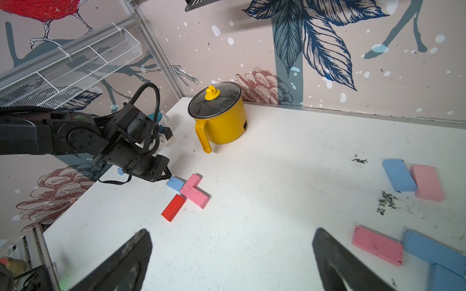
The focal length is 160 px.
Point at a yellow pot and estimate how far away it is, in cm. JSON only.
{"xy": [216, 108], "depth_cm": 45.3}
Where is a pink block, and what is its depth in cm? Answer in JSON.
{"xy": [368, 240], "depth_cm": 26.9}
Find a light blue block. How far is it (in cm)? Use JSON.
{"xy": [402, 181], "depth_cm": 30.8}
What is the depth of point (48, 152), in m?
0.270
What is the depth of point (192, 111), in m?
0.487
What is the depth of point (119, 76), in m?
0.671
